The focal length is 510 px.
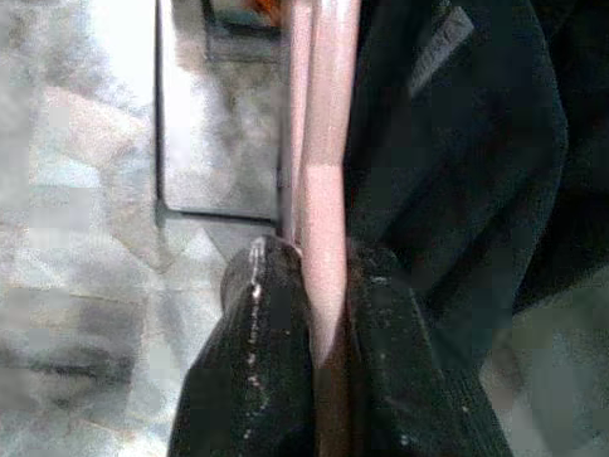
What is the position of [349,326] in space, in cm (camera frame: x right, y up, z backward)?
(0.6, -1.4, -7.1)

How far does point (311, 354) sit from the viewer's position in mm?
72

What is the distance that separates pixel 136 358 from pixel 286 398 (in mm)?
885

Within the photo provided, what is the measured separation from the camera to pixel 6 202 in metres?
1.05

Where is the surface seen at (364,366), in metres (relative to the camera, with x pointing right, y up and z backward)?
(0.007, -0.017, -0.062)

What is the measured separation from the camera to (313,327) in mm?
72

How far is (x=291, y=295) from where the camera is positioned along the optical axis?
0.236 ft

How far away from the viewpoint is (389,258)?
0.258ft

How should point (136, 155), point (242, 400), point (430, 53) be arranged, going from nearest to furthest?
point (242, 400), point (430, 53), point (136, 155)

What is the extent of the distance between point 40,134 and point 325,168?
131.0 cm

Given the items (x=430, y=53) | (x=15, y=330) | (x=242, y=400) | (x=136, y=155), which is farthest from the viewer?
(x=136, y=155)

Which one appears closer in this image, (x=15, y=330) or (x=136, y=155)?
(x=15, y=330)

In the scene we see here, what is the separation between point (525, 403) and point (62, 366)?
789 millimetres

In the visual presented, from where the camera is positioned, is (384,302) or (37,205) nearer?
(384,302)

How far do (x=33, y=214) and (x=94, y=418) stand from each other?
47.4 centimetres

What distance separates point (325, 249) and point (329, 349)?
1.4 centimetres

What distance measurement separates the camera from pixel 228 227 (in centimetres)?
108.0

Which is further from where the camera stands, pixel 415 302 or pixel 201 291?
pixel 201 291

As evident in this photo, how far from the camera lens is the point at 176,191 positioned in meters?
1.13

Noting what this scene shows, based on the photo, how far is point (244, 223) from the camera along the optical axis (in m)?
1.06

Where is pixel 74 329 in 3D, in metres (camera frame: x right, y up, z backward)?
(-0.412, -0.181, -0.889)

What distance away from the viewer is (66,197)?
1.08 meters
